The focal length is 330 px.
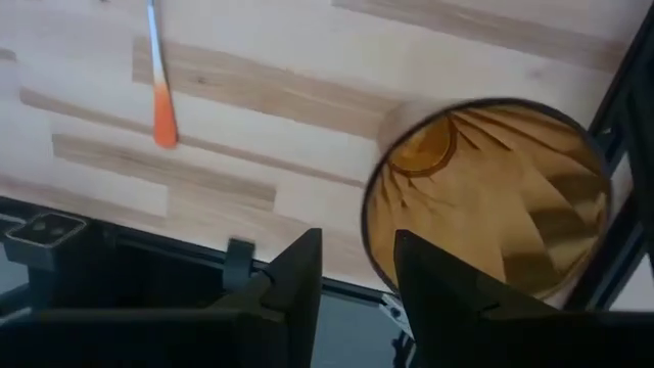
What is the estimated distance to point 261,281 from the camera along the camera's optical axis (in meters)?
0.069

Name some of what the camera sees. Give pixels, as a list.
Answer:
- amber cup (485,194)

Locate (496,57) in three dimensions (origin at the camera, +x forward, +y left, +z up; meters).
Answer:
(0.262, -0.136, 0.103)

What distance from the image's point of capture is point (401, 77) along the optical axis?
0.279 metres

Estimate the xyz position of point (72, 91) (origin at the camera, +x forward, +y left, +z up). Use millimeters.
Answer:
(273, 213, 79)

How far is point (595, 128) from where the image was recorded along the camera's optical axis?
0.261 meters

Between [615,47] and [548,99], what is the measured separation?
0.052m

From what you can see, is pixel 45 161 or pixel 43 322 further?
pixel 45 161

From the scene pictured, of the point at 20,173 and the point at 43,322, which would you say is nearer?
the point at 43,322

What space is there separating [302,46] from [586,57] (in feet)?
0.712

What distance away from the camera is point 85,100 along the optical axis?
277 millimetres

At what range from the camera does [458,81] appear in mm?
276

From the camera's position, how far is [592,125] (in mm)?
263

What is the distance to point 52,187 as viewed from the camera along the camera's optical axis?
1.023ft

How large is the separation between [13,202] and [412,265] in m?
0.403

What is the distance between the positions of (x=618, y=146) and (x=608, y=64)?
0.204 ft

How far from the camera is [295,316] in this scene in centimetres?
6.3

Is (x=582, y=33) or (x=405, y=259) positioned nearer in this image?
(x=405, y=259)
